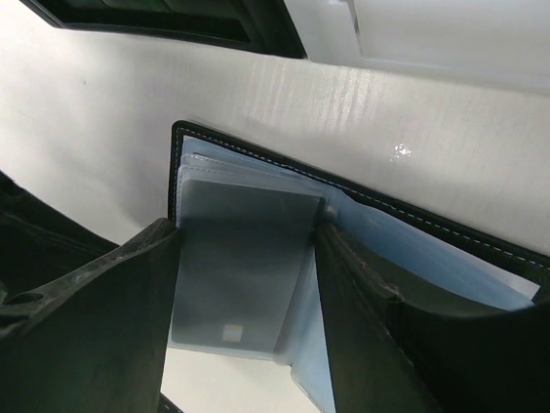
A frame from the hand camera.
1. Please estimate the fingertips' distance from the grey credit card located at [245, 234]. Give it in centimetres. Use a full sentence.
From the fingertips, the distance to the grey credit card located at [245, 234] comes to 0.4 cm.
